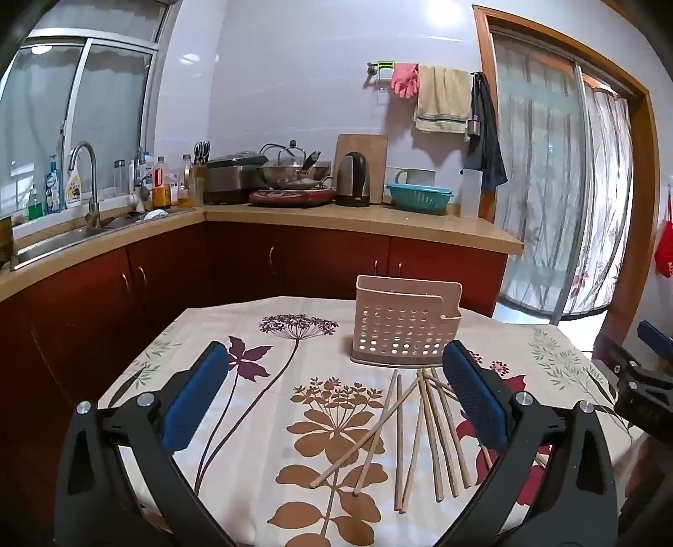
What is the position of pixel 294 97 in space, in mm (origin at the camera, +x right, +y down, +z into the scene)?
(-236, -981, 1209)

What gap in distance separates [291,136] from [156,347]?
49.66 inches

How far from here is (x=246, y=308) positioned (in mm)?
616

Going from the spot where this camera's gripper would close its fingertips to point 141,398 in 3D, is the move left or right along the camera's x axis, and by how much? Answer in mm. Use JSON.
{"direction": "left", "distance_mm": 64}

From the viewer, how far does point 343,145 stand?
3.958ft

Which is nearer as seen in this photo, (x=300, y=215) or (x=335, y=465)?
(x=335, y=465)

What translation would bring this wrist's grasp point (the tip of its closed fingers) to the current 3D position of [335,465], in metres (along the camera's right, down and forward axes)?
(-0.001, 0.197, 0.117)

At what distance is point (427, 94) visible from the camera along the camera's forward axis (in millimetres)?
946

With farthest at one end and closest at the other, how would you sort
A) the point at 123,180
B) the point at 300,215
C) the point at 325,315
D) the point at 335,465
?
the point at 123,180 → the point at 300,215 → the point at 325,315 → the point at 335,465

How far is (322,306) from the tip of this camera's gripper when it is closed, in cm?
53.3

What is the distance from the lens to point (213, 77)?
128.4 centimetres

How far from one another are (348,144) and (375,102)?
27.1 centimetres

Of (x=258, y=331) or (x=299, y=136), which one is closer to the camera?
(x=258, y=331)

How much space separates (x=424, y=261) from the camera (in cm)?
74.5

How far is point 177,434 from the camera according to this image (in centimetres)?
6.1

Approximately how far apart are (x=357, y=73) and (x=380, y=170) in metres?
0.578

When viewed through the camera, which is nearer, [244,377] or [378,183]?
[244,377]

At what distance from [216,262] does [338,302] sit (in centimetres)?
59.8

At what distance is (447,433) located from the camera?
11.34 inches

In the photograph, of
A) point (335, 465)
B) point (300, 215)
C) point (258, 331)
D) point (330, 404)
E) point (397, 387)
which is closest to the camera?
point (335, 465)

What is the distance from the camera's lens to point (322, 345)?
490 mm

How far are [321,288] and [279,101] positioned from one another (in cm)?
113.5

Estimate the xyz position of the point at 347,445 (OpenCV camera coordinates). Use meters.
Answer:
(0.015, 0.224, 0.279)

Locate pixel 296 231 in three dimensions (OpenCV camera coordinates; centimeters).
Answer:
(-13.0, -13.2, 83.9)

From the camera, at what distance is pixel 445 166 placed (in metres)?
1.118

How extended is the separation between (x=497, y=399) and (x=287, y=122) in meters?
1.527

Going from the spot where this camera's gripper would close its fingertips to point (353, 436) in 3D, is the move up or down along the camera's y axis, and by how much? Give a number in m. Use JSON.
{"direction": "down", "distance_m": 0.185}
